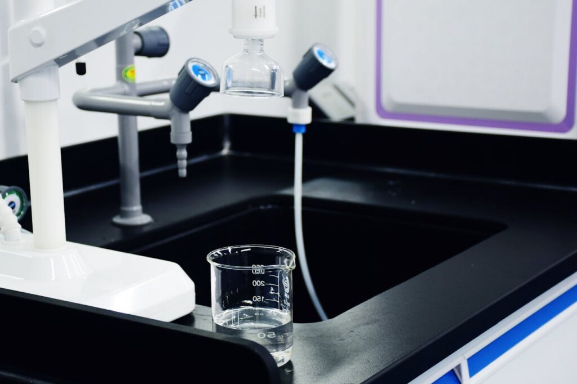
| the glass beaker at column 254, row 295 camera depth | 45.1 inches. |
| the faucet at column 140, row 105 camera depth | 52.6 inches. |
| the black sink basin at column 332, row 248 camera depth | 63.8 inches. |
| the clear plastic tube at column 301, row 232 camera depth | 59.4 inches. |
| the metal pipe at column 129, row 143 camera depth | 57.5 inches. |
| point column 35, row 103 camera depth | 44.1 inches. |
